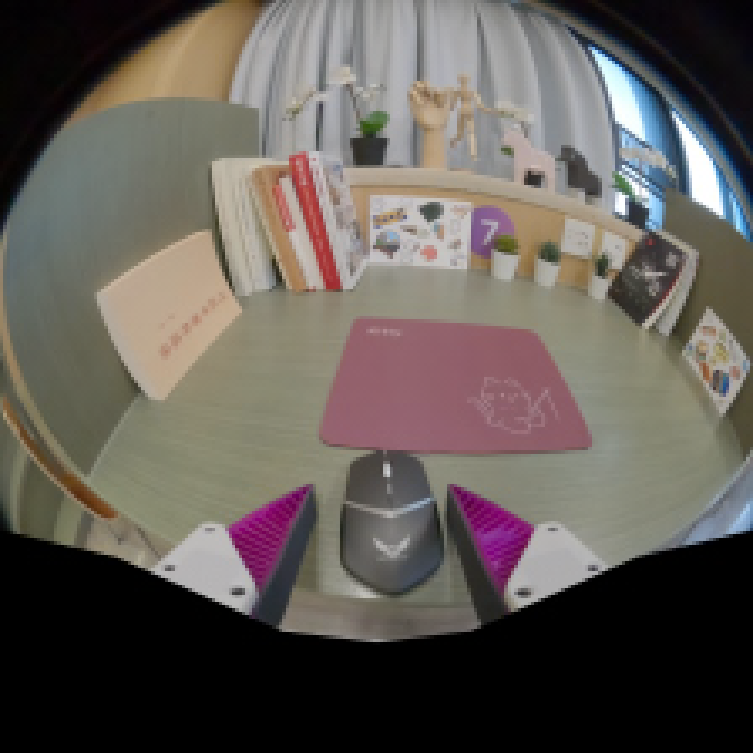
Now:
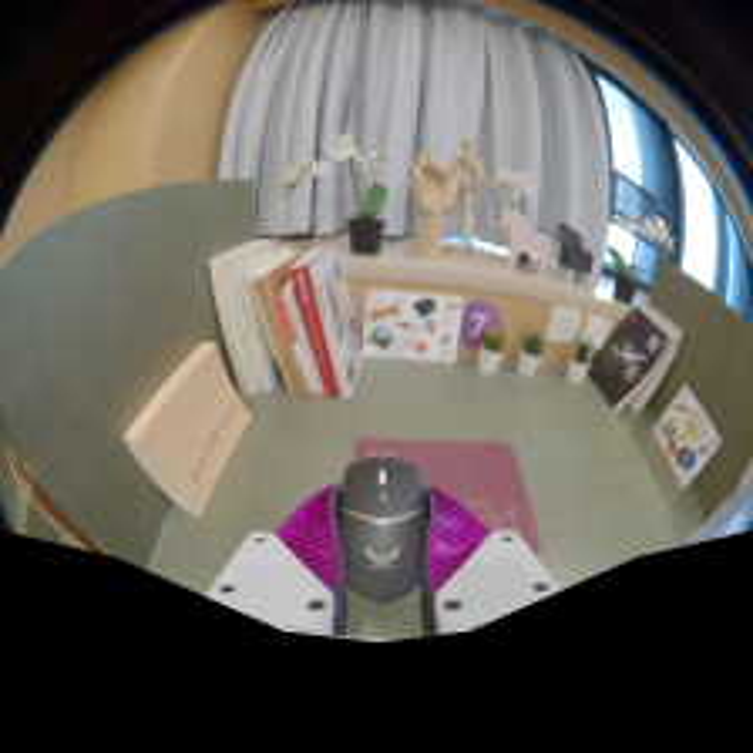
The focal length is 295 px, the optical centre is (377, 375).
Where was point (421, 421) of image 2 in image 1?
[431, 308]
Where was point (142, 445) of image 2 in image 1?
[109, 303]
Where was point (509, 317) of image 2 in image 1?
[521, 225]
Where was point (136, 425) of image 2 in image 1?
[110, 286]
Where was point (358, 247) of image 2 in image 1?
[361, 159]
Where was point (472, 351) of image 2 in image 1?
[485, 260]
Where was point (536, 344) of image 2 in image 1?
[552, 251]
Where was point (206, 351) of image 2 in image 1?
[198, 236]
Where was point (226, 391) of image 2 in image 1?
[217, 279]
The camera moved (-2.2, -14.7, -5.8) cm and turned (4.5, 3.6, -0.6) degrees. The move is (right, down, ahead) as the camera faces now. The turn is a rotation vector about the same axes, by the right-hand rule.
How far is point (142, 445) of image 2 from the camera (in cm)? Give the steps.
In image 1: (109, 303)
Lens distortion: too large to triangulate
Depth by eye ≈ 25.1 cm
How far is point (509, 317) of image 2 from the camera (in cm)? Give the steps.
In image 1: (521, 225)
Lens distortion: too large to triangulate
Depth by eye ≈ 62.4 cm
